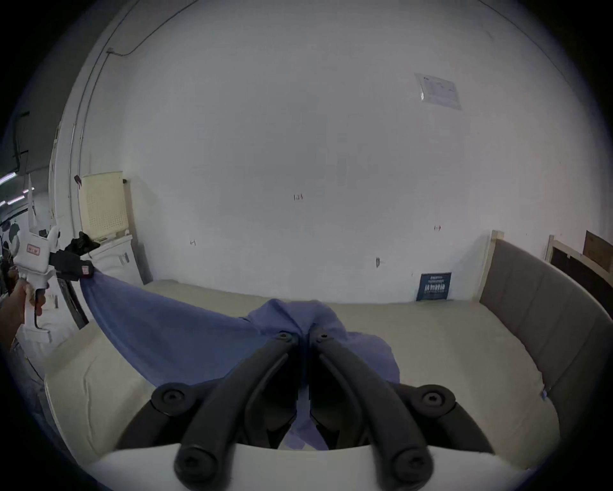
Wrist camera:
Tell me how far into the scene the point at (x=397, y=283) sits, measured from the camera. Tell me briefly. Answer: About 760 mm.
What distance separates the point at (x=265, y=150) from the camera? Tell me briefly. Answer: That's 690 mm.
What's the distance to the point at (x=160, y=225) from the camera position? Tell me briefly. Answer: Its depth is about 931 mm.
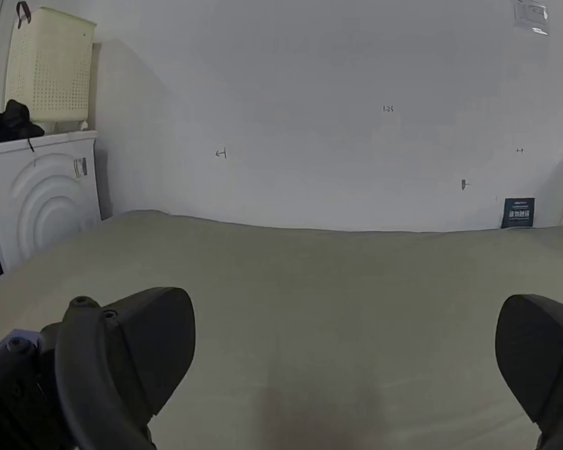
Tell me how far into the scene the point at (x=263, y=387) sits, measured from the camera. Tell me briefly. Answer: About 414 mm.
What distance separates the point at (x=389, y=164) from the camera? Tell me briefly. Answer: That's 995 mm.
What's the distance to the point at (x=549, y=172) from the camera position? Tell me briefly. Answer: Its depth is about 867 mm.
